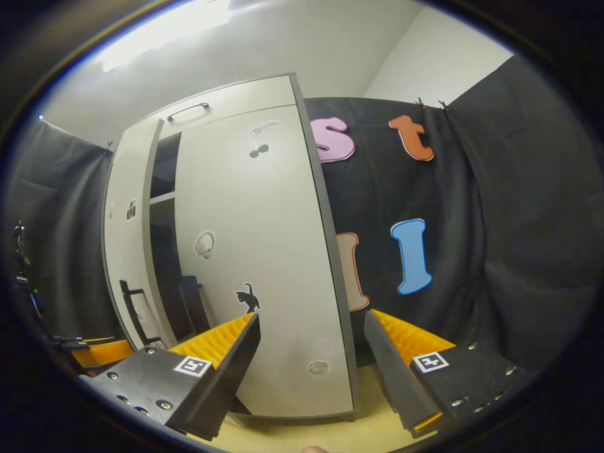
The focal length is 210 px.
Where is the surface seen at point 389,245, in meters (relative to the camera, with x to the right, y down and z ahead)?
(0.309, 0.076, 0.663)

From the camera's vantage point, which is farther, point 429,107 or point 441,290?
point 429,107

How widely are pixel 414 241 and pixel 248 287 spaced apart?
0.609 metres

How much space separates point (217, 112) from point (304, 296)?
470mm

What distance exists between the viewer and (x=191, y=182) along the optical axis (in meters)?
0.338

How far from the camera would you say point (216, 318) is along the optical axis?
304mm

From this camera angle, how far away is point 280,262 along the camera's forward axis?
31.3cm

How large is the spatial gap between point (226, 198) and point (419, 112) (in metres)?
1.022

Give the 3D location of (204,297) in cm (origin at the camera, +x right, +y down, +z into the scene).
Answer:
(-17.4, 14.0, 30.9)

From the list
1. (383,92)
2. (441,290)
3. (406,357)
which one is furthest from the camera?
(383,92)

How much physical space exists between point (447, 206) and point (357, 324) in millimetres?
625

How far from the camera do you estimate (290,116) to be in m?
0.353

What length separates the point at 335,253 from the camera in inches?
12.31

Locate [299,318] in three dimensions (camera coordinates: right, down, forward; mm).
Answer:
(-5, 171, 301)

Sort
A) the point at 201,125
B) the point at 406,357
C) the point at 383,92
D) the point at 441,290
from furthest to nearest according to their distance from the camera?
the point at 383,92 → the point at 441,290 → the point at 201,125 → the point at 406,357

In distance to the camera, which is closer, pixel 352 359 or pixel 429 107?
pixel 352 359

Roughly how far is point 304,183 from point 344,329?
0.947 feet

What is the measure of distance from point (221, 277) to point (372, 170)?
636 mm

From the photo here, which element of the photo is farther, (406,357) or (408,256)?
(408,256)

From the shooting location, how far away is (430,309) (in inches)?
25.10

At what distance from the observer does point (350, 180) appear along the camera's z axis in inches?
27.09

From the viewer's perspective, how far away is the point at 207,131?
0.355m

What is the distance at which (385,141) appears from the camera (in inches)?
27.57
